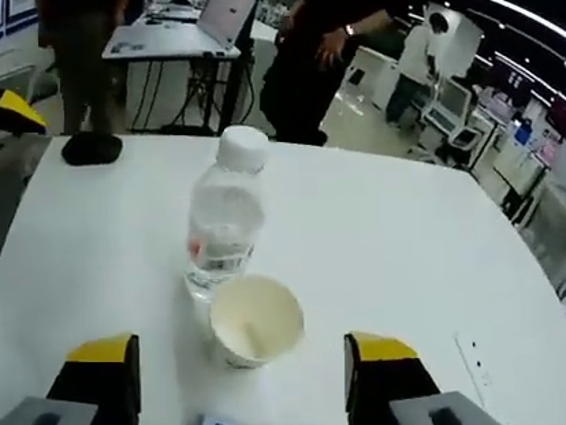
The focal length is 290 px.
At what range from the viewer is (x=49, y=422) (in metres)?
0.04

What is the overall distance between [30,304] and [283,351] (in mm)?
250

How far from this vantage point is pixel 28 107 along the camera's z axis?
145 mm

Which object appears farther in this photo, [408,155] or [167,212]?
[408,155]

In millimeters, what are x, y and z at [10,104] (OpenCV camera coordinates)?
(-197, -84, 131)

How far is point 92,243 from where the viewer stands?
27.7 centimetres

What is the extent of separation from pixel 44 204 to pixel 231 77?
596 mm

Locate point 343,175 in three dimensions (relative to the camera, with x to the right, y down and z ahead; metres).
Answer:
(0.120, -0.071, 0.554)

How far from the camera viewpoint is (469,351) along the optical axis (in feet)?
1.07

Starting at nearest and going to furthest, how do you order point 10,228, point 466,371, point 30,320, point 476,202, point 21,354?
1. point 21,354
2. point 30,320
3. point 10,228
4. point 466,371
5. point 476,202

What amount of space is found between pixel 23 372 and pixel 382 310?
0.40m

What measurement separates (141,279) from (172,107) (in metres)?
1.72

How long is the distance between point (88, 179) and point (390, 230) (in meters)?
0.48

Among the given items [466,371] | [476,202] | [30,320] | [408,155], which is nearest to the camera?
[30,320]

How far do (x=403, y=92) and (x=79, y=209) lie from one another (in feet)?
12.04

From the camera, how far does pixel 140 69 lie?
146.3 centimetres

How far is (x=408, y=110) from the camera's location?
3360mm

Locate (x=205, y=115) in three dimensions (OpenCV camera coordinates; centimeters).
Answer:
(-45.0, -58.7, 162.4)

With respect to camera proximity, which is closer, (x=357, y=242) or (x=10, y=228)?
(x=10, y=228)

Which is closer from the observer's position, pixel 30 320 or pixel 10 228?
pixel 30 320

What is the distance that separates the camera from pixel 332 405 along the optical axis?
235 mm

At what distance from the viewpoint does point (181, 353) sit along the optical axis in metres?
0.23

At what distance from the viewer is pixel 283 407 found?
8.70 inches
